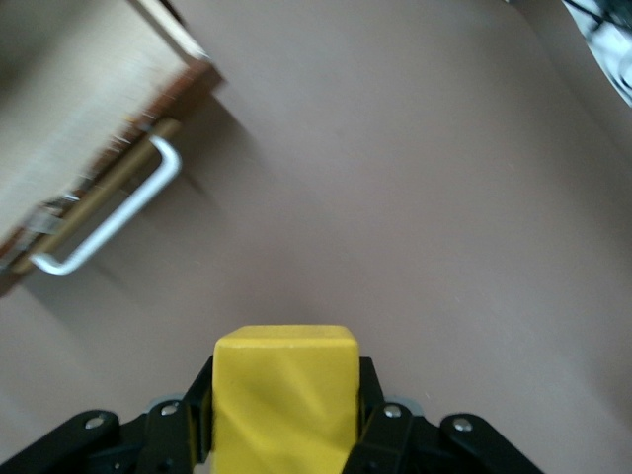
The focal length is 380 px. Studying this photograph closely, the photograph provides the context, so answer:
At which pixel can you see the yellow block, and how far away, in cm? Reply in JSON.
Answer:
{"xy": [283, 394], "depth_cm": 12.9}

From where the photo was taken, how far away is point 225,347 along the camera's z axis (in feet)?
0.432

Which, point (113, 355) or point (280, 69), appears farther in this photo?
point (113, 355)

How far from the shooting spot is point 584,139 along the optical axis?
496 mm

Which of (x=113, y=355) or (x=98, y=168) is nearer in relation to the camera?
(x=98, y=168)

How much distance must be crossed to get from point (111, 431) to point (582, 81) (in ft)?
1.974

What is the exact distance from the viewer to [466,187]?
0.501 m

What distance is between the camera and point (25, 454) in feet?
0.315

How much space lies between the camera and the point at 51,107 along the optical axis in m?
0.366

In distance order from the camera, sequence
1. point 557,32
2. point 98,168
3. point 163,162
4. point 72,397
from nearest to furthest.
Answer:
1. point 98,168
2. point 163,162
3. point 557,32
4. point 72,397

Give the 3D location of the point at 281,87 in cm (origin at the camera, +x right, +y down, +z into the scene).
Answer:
(-4.6, -19.1, 48.1)

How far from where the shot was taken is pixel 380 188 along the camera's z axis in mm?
500

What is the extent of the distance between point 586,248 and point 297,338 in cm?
53.1

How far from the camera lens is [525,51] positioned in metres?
0.480

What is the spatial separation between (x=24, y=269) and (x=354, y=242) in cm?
35.6

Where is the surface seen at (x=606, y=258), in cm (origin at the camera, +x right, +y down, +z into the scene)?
(39.4, 2.7, 51.7)

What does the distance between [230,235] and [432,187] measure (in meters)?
0.272

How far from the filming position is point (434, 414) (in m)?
0.541
